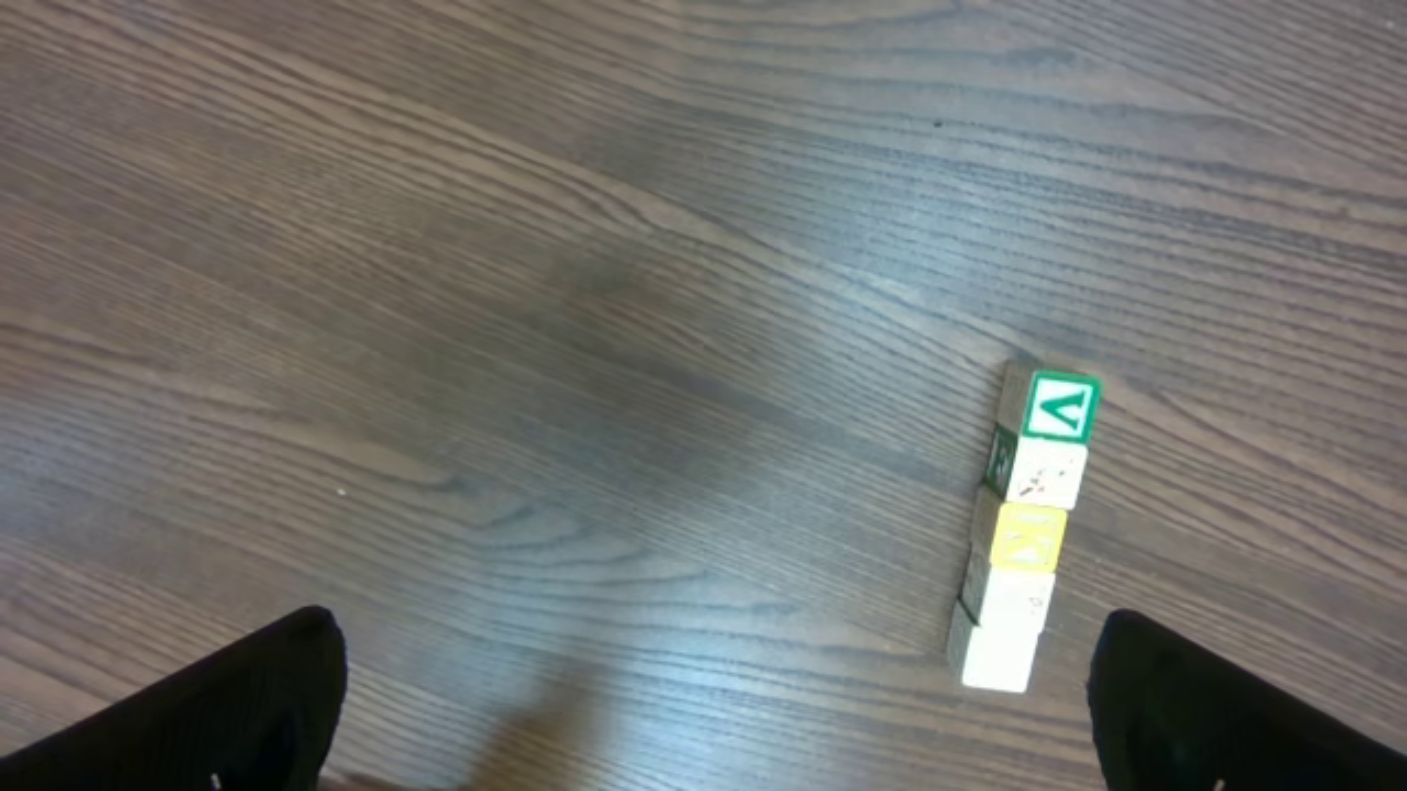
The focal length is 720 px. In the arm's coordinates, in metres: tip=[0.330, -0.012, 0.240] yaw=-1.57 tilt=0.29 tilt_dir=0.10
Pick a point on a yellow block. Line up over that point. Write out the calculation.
Yellow block: at (1018, 530)
Going straight down, the gripper lands at: (719, 381)
Gap right in the image ~ 0.134 m
Gap up in the image ~ -0.060 m
Image right, in the arm's axes = (cos(yaw), sin(yaw)) = (cos(-1.57), sin(-1.57)) = (0.001, -1.000)
Image up, in the arm's axes = (-sin(yaw), cos(yaw)) = (1.000, 0.001)
Move = gap right * image right + gap up * image up = 0.134 * (0.001, -1.000) + (-0.060) * (1.000, 0.001) = (-0.060, -0.134) m
Goal = tip + move = (0.330, -0.012) + (-0.060, -0.134) = (0.270, -0.146) m
Distance to move = sqrt((-0.060)**2 + (-0.134)**2) = 0.147 m
Lined up before moving (within 0.02 m)? 0.147 >= 0.02, so no
